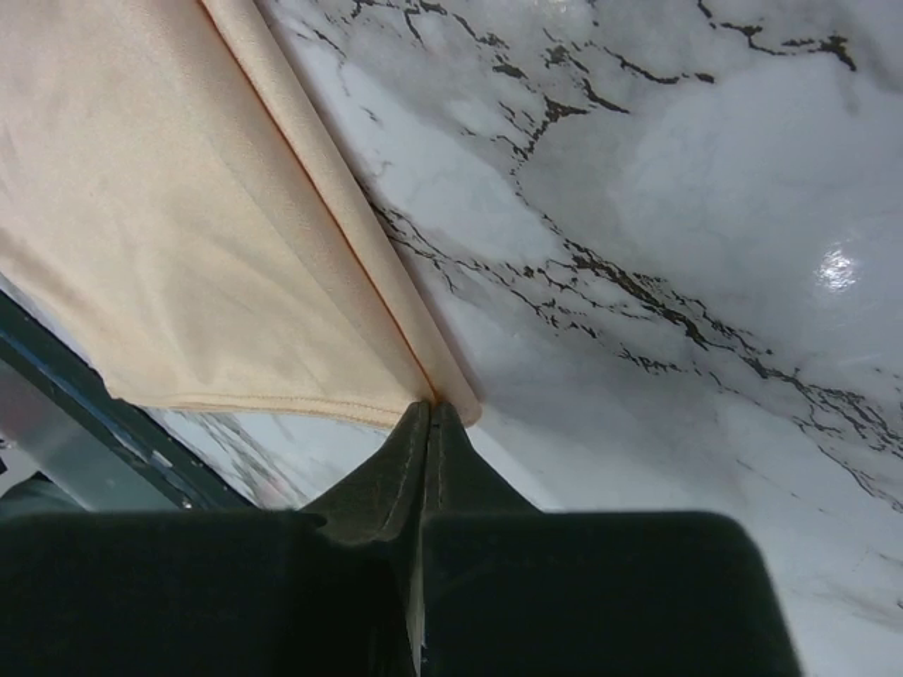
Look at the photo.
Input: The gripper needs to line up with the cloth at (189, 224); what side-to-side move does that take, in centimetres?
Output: left 7.5 centimetres
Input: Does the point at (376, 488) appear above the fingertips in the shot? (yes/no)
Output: no
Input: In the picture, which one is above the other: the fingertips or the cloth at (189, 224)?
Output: the cloth at (189, 224)
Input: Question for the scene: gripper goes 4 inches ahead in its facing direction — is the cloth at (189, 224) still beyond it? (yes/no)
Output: no
